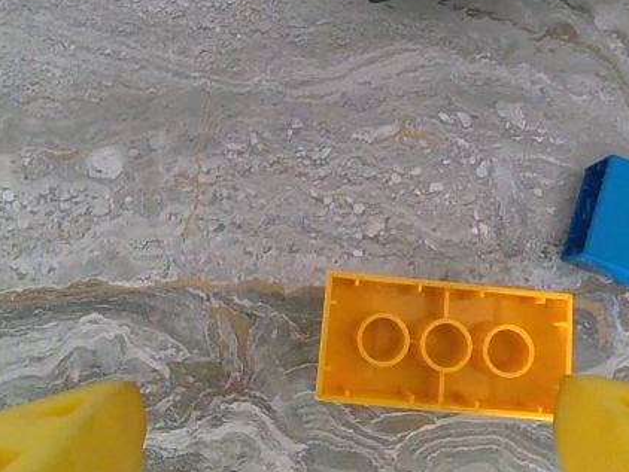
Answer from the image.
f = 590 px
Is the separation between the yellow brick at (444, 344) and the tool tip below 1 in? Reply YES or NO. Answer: NO
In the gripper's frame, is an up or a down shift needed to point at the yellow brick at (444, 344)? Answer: down
